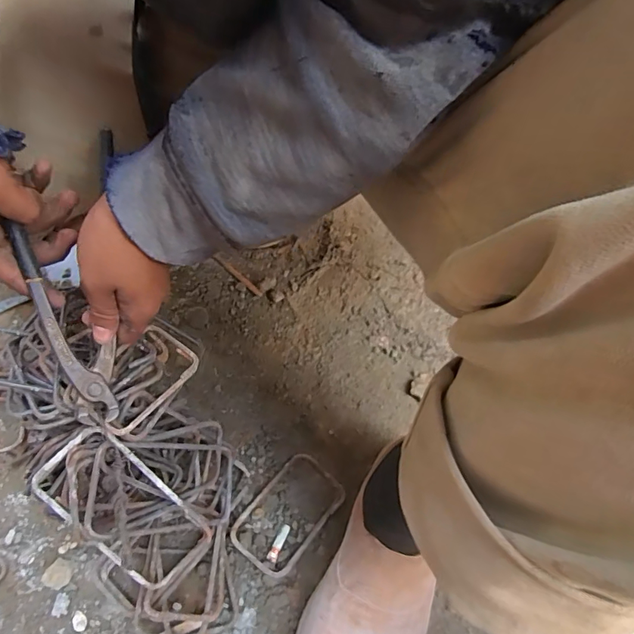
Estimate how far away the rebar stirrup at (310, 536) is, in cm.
47.2
